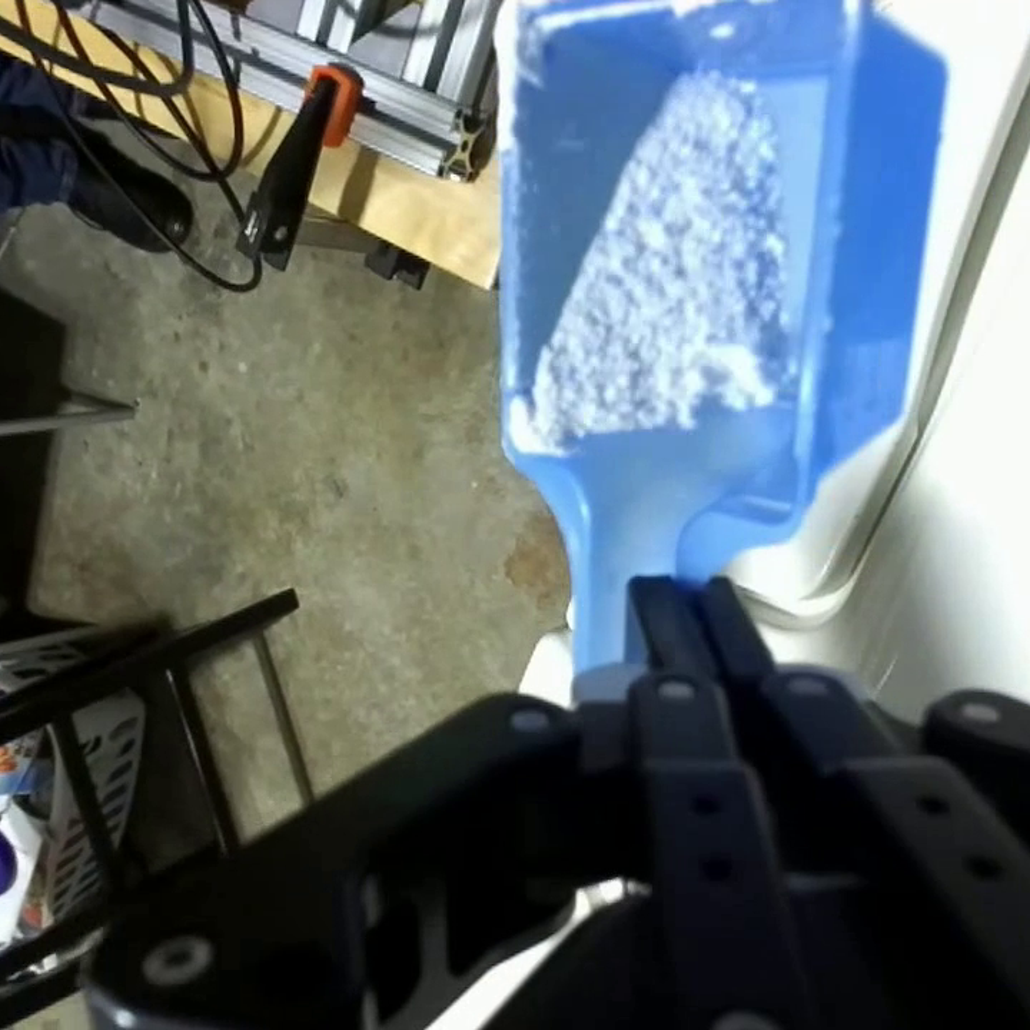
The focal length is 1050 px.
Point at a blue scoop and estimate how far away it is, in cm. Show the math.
Location: (717, 145)
Edge pixels: (502, 336), (911, 336)
Size in the image = 911 - 502 = 409 px
Actual size: about 6.5 cm
Distance = focal length * actual size / size in the image = 1050 * 6.5 / 409 = 16.7 cm
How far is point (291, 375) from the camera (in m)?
1.623
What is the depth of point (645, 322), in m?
0.167
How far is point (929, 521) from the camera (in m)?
0.372
